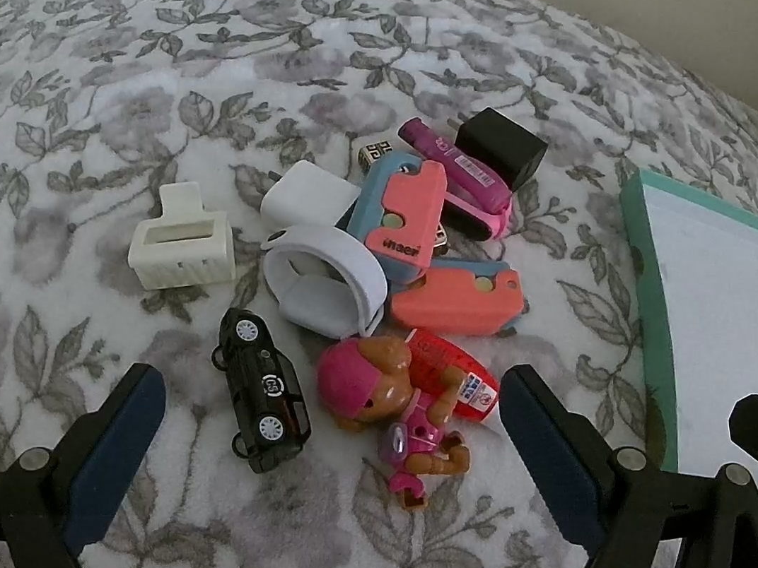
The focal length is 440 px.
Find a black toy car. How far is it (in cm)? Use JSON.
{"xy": [261, 380], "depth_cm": 17.2}
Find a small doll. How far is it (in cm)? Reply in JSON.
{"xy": [360, 374], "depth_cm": 17.2}
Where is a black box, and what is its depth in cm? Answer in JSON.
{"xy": [490, 138], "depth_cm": 26.0}
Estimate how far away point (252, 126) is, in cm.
29.2
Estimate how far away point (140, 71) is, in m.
0.329
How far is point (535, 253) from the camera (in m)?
0.247
